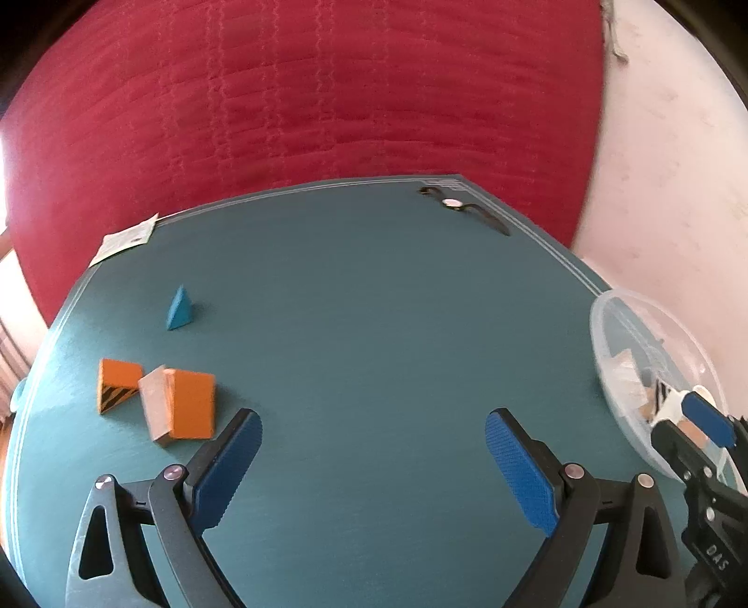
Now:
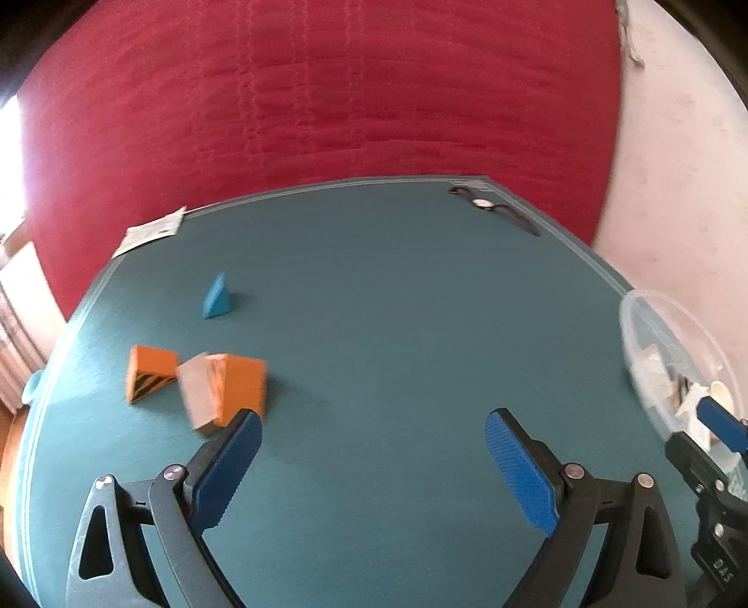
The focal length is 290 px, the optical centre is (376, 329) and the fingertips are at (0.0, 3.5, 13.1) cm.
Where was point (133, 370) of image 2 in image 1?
[101, 382]
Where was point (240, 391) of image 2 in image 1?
[189, 405]
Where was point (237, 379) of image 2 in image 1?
[185, 393]
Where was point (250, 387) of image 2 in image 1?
[200, 400]
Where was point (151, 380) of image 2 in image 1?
[117, 391]
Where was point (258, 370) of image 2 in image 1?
[207, 384]
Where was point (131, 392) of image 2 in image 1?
[100, 404]
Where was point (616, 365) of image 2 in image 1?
[586, 371]
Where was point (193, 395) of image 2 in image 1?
[152, 407]
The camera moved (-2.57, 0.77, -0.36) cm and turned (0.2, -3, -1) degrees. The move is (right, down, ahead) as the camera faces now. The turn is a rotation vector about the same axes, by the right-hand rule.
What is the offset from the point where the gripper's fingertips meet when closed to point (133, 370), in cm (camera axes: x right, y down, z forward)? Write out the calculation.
Same point in image 1: (101, 382)
Lens distortion: too large to triangulate
Depth ~ 15.9 cm
Right of the camera ~ -18.3 cm
Down from the camera ~ 3.1 cm
From the fingertips = (right, down, depth) - fingertips = (-18.3, 3.1, 15.9) - (0.0, 3.5, 13.1) = (-18.3, -0.4, 2.8) cm
Would the fingertips close on that exact spot? no
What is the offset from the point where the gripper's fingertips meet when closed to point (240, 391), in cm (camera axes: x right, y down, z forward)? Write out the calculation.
Same point in image 1: (189, 405)
Lens distortion: too large to triangulate
Depth ~ 15.6 cm
Right of the camera ~ -8.0 cm
Down from the camera ~ 3.7 cm
From the fingertips = (right, down, depth) - fingertips = (-8.0, 3.7, 15.6) - (0.0, 3.5, 13.1) = (-8.0, 0.2, 2.5) cm
Would the fingertips close on that exact spot? no
